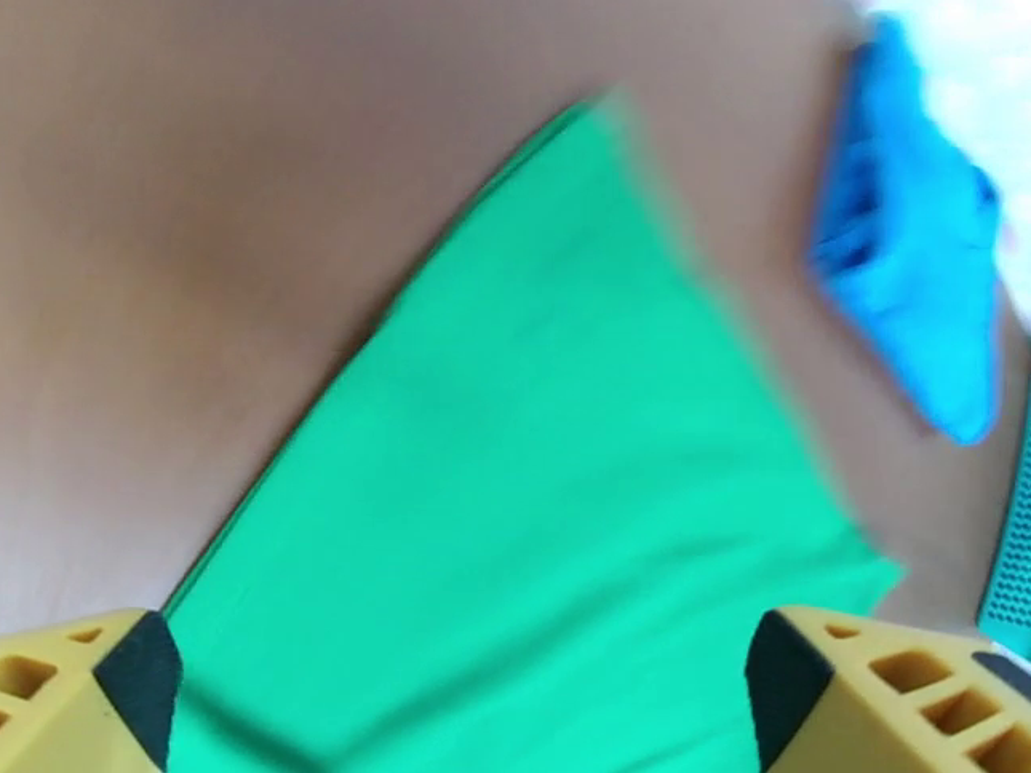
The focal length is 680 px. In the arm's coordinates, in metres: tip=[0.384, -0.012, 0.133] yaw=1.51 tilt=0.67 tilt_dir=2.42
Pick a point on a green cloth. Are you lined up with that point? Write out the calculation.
Green cloth: at (505, 564)
Spot straight below the gripper: (309, 489)
Gap right in the picture: about 0.070 m
Gap up in the picture: about -0.033 m
Picture right, in the arm's axes = (cos(yaw), sin(yaw)) = (cos(1.51), sin(1.51)) = (0.061, 0.998)
Picture up, in the arm's axes = (-sin(yaw), cos(yaw)) = (-0.998, 0.061)
Move = gap right * picture right + gap up * picture up = 0.070 * (0.061, 0.998) + (-0.033) * (-0.998, 0.061) = (0.037, 0.068) m
Target = tip + move = (0.384, -0.012) + (0.037, 0.068) = (0.421, 0.056) m
Distance to move = sqrt(0.037^2 + 0.068^2) = 0.077 m
Lined up (within 0.02 m)? 0.077 >= 0.02, so no
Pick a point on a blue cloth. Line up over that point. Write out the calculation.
Blue cloth: at (910, 211)
Spot straight below the gripper: (309, 489)
Gap right in the picture: about 0.303 m
Gap up in the picture: about 0.117 m
Picture right, in the arm's axes = (cos(yaw), sin(yaw)) = (cos(1.51), sin(1.51)) = (0.061, 0.998)
Picture up, in the arm's axes = (-sin(yaw), cos(yaw)) = (-0.998, 0.061)
Move = gap right * picture right + gap up * picture up = 0.303 * (0.061, 0.998) + 0.117 * (-0.998, 0.061) = (-0.098, 0.310) m
Target = tip + move = (0.384, -0.012) + (-0.098, 0.310) = (0.286, 0.298) m
Distance to move = sqrt((-0.098)^2 + 0.310^2) = 0.325 m
Already lined up (within 0.02 m)? 0.325 >= 0.02, so no
